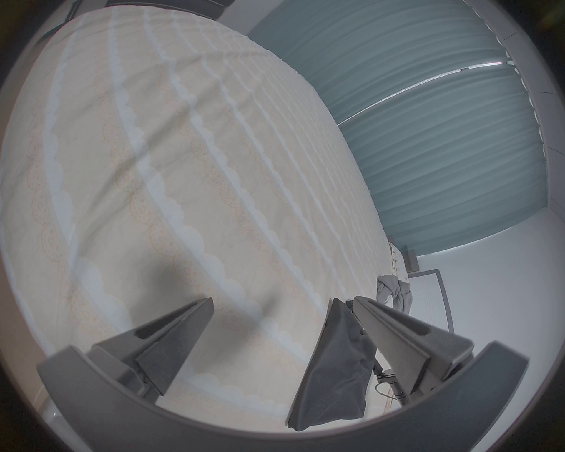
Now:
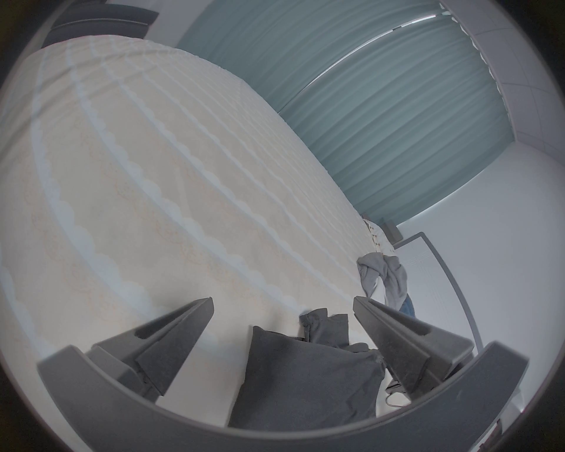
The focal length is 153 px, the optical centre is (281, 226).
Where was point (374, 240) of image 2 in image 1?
[393, 265]
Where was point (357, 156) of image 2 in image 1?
[399, 183]
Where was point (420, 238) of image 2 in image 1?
[434, 275]
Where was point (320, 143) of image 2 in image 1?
[366, 162]
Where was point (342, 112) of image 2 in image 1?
[395, 139]
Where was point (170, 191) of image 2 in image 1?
[305, 215]
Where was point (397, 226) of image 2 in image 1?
[417, 257]
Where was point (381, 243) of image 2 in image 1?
[399, 268]
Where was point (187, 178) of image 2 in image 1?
[310, 206]
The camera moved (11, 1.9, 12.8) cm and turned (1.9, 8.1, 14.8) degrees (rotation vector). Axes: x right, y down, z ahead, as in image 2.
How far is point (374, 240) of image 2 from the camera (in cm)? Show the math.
Same point in image 1: (393, 265)
Lens distortion: too large to triangulate
Estimated depth ≈ 105.1 cm
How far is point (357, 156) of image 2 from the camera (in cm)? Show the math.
Same point in image 1: (399, 183)
Lens distortion: too large to triangulate
Estimated depth ≈ 123.9 cm
